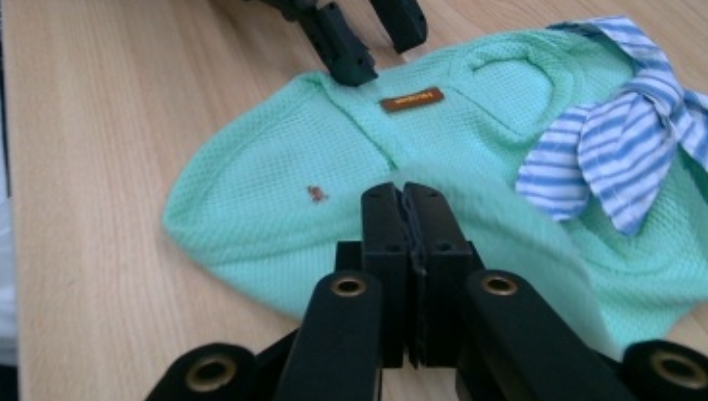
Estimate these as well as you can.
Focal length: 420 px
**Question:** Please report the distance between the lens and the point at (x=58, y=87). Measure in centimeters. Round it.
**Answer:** 20

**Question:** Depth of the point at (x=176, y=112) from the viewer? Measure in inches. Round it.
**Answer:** 8

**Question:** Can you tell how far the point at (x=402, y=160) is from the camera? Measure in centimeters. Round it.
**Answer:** 19

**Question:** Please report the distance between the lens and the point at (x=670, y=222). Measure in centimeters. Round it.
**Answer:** 18

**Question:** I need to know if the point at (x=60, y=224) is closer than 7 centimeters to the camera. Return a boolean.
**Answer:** False

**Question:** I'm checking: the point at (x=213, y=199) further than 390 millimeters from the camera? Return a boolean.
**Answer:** False

